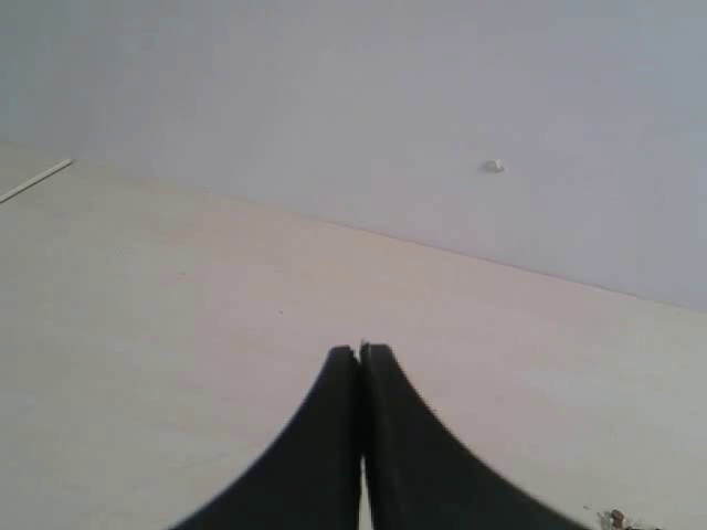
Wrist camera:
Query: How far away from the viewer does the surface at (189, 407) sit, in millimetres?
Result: 377
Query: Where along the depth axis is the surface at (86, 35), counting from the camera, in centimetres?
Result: 61.8
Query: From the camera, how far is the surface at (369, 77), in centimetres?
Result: 60.7
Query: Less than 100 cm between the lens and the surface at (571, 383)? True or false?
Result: True
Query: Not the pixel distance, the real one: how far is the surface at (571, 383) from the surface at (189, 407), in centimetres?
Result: 34.4
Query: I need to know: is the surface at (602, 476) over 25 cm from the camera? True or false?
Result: True
